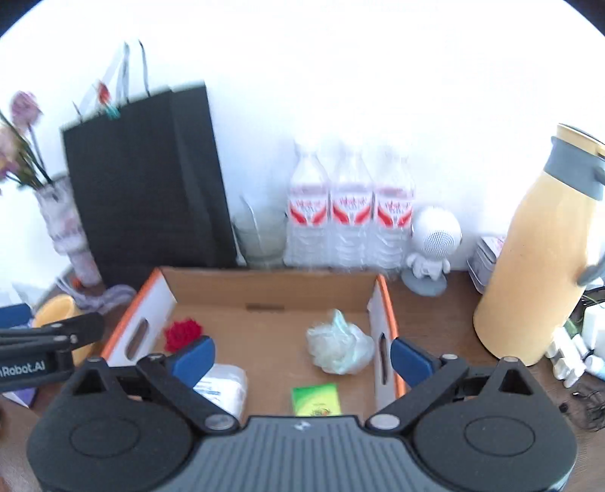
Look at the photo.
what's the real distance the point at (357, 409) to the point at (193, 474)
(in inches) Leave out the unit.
11
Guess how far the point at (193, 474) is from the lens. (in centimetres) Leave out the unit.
4
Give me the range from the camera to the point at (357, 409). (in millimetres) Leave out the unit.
287
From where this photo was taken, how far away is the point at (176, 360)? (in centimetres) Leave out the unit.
9
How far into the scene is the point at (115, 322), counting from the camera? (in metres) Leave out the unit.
0.40
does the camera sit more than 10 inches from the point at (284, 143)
Yes
